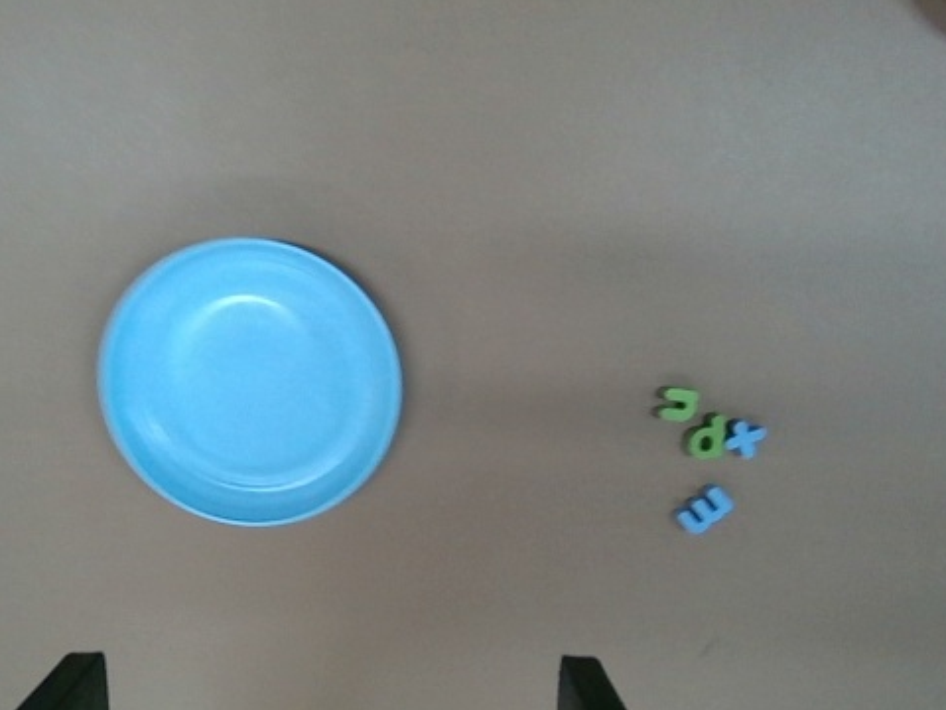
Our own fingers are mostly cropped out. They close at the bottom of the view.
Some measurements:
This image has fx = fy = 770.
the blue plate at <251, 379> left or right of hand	Left
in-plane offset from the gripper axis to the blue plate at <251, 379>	Left: 81 millimeters, up: 51 millimeters
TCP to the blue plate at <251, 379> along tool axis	376 millimeters
